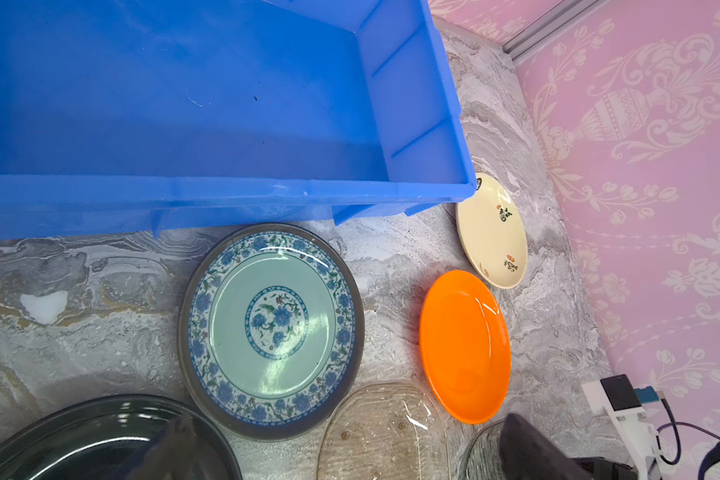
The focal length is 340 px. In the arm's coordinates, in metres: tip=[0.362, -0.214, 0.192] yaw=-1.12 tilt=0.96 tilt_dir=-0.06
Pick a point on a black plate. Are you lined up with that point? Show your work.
Black plate: pixel (35, 477)
Where the gripper would land if lowered straight down: (204, 394)
Offset right in the image ≈ -0.077 m
Offset up in the image ≈ -0.033 m
Image right, in the arm's axes = (cos(yaw), sin(yaw)) = (cos(-1.12), sin(-1.12)) = (0.436, -0.900)
Image up, in the arm's axes = (-sin(yaw), cos(yaw)) = (0.900, 0.436)
Move = offset right × image right + offset up × image up = -0.077 × (0.436, -0.900) + (-0.033) × (0.900, 0.436) = (-0.063, 0.055) m
Target = tip + move = (0.362, -0.214) + (-0.063, 0.055) = (0.299, -0.159) m
Length of the move = √((-0.063)² + 0.055²) = 0.084 m
Lined up (within 0.02 m)? 0.084 ≥ 0.02, so no
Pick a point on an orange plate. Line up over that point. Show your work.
Orange plate: pixel (466, 352)
Where the gripper would land if lowered straight down: (204, 394)
Offset right in the image ≈ 0.285 m
Offset up in the image ≈ 0.027 m
Image right, in the arm's axes = (cos(yaw), sin(yaw)) = (cos(-1.12), sin(-1.12)) = (0.436, -0.900)
Image up, in the arm's axes = (-sin(yaw), cos(yaw)) = (0.900, 0.436)
Move = offset right × image right + offset up × image up = 0.285 × (0.436, -0.900) + 0.027 × (0.900, 0.436) = (0.149, -0.245) m
Target = tip + move = (0.362, -0.214) + (0.149, -0.245) = (0.511, -0.459) m
Length of the move = √(0.149² + (-0.245)²) = 0.287 m
Lined up before the move (within 0.02 m)? 0.287 ≥ 0.02, so no
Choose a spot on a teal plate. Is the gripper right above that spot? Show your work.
Teal plate: pixel (271, 317)
Where the gripper would land if lowered straight down: (204, 394)
Offset right in the image ≈ 0.047 m
Offset up in the image ≈ 0.051 m
Image right, in the arm's axes = (cos(yaw), sin(yaw)) = (cos(-1.12), sin(-1.12)) = (0.436, -0.900)
Image up, in the arm's axes = (-sin(yaw), cos(yaw)) = (0.900, 0.436)
Move = offset right × image right + offset up × image up = 0.047 × (0.436, -0.900) + 0.051 × (0.900, 0.436) = (0.066, -0.020) m
Target = tip + move = (0.362, -0.214) + (0.066, -0.020) = (0.428, -0.234) m
Length of the move = √(0.066² + (-0.020)²) = 0.069 m
Lined up (within 0.02 m)? 0.069 ≥ 0.02, so no
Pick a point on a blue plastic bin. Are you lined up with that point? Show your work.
Blue plastic bin: pixel (112, 85)
Where the gripper would land if lowered straight down: (204, 394)
Offset right in the image ≈ -0.085 m
Offset up in the image ≈ 0.193 m
Image right, in the arm's axes = (cos(yaw), sin(yaw)) = (cos(-1.12), sin(-1.12)) = (0.436, -0.900)
Image up, in the arm's axes = (-sin(yaw), cos(yaw)) = (0.900, 0.436)
Move = offset right × image right + offset up × image up = -0.085 × (0.436, -0.900) + 0.193 × (0.900, 0.436) = (0.137, 0.161) m
Target = tip + move = (0.362, -0.214) + (0.137, 0.161) = (0.499, -0.053) m
Length of the move = √(0.137² + 0.161²) = 0.211 m
Lined up (within 0.02 m)? 0.211 ≥ 0.02, so no
